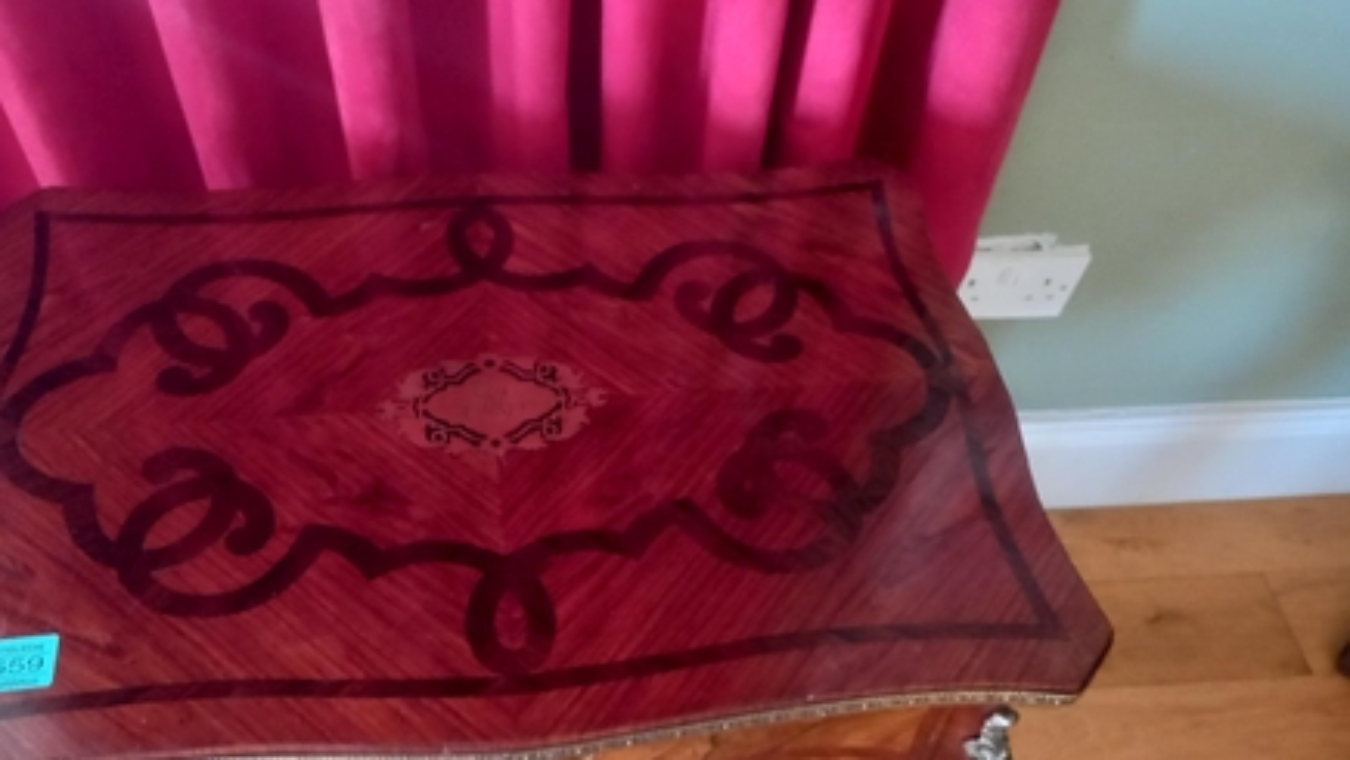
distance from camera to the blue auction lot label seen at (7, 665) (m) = 1.037
